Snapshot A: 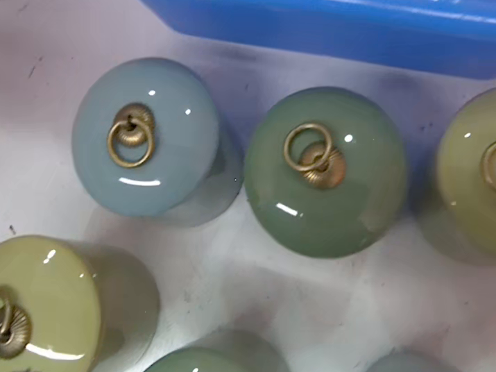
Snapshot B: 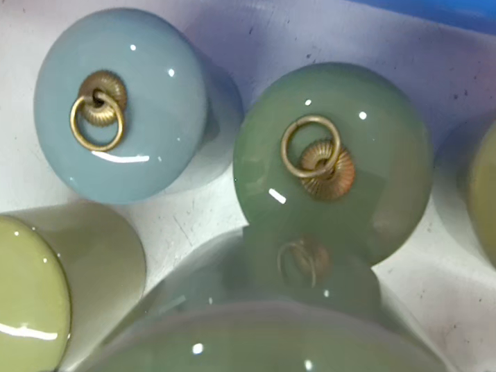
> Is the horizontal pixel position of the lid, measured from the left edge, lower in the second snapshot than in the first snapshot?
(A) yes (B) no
(A) yes
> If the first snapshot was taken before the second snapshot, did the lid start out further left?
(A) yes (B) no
(B) no
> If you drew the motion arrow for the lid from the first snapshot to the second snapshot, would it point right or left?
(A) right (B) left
(B) left
